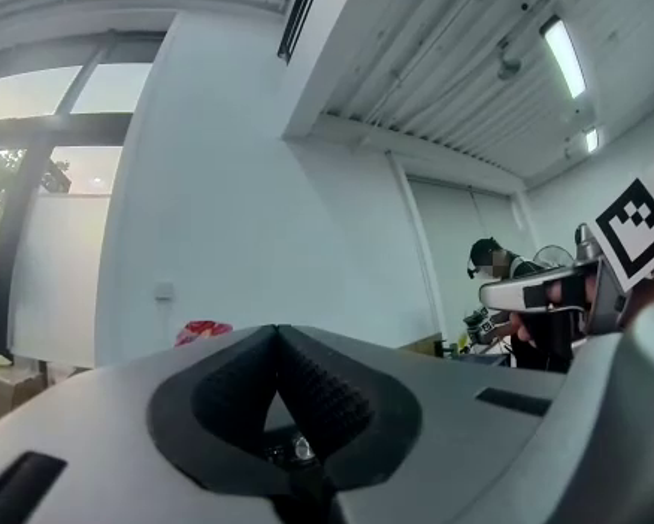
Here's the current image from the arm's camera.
> Camera distance of pixel (103, 341)? Give it in mm. Roughly is fine. Tell me briefly.
Around 813 mm.
> Pixel (72, 238) — depth? Give it in mm. Roughly is fine. Tell me briefly.
Depth: 953 mm.
> Estimate the distance that separates pixel (72, 238) and pixel (167, 241). Give it in mm. Roughly is fine. Tell me briefly.
About 872 mm apart.
> is the camera less than 630 mm away from pixel (61, 208)
True or false?
false
> camera to pixel (133, 285) distance pls
Give it in mm. Roughly is fine. Tell me briefly.
Estimated at 942 mm.
> How far apart, point to point, are pixel (163, 173) and pixel (103, 341)? Give it in mm. Roughly is fine. Tell me briefly.
Around 1064 mm, point to point.
